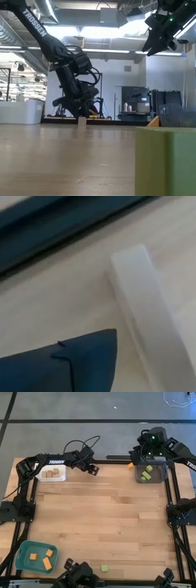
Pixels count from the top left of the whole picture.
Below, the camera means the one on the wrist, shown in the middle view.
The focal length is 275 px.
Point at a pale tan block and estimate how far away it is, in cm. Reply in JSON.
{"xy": [152, 323], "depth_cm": 12.5}
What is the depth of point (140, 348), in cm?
12.6
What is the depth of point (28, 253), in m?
0.12
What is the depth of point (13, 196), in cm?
11.4
